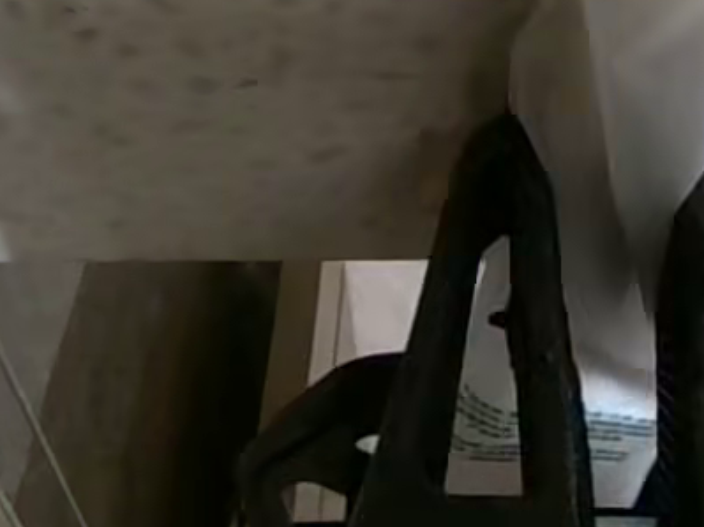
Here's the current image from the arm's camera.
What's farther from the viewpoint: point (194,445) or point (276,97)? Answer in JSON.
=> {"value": "point (194,445)"}
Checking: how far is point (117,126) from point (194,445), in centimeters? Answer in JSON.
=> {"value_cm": 98.2}
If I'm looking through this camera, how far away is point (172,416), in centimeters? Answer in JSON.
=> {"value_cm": 100.6}
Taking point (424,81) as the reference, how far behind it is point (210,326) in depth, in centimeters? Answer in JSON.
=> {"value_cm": 103.0}
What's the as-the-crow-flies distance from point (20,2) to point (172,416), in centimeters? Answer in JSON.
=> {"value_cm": 91.0}
